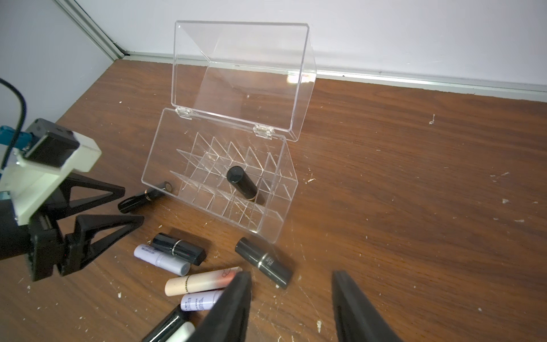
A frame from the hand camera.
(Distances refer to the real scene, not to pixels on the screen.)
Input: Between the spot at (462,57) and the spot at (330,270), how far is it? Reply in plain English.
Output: Around 34.9 cm, point to point.
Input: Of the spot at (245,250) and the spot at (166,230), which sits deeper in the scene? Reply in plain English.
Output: The spot at (166,230).
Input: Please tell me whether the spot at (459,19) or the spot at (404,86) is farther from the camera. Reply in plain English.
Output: The spot at (404,86) is farther.
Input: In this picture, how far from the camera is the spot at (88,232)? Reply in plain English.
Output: About 22.8 cm from the camera.
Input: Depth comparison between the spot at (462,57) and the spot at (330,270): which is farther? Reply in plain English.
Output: The spot at (462,57), it's more distant.
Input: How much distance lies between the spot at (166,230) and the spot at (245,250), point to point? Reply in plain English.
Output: It comes to 14.4 cm.
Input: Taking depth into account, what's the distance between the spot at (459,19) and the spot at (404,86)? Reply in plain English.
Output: Estimated: 9.9 cm.
